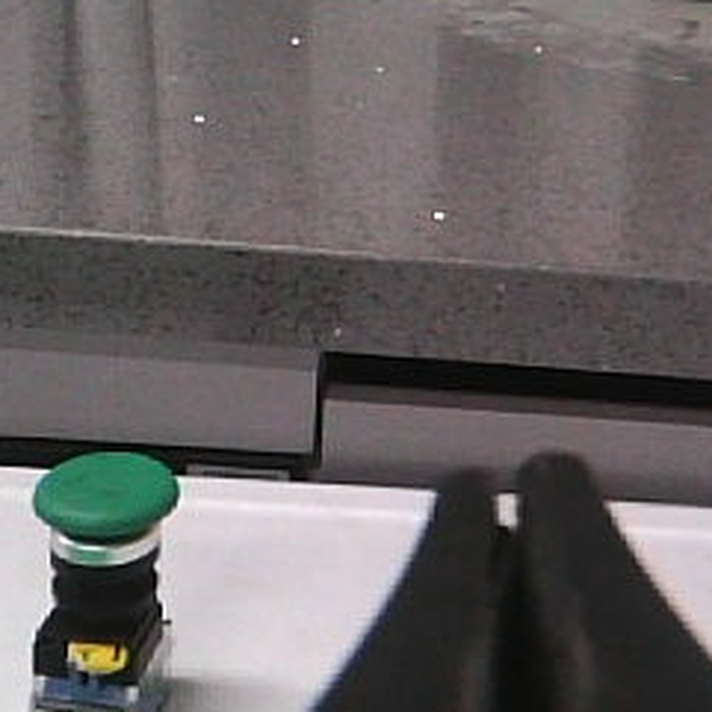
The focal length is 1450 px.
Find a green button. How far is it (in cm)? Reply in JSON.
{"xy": [110, 491], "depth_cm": 39.8}
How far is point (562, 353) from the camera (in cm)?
54.1
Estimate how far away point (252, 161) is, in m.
0.632
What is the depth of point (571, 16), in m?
1.045
